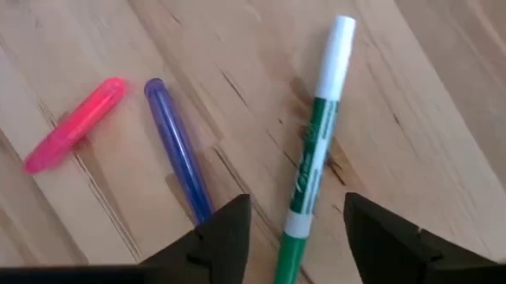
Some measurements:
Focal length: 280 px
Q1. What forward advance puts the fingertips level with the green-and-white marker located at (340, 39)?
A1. 1.7 centimeters.

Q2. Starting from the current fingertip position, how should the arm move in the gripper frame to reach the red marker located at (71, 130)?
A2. I'd say 12.0 centimeters left, 1.6 centimeters up and 4.9 centimeters forward.

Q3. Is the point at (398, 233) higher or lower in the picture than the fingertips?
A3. In the picture, the point at (398, 233) appears lower than the fingertips.

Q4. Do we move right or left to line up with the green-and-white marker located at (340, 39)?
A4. Right for the green-and-white marker located at (340, 39).

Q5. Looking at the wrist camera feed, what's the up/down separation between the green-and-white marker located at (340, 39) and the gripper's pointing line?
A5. Just 6.0 centimeters up.

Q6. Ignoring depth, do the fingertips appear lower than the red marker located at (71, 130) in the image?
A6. Yes.

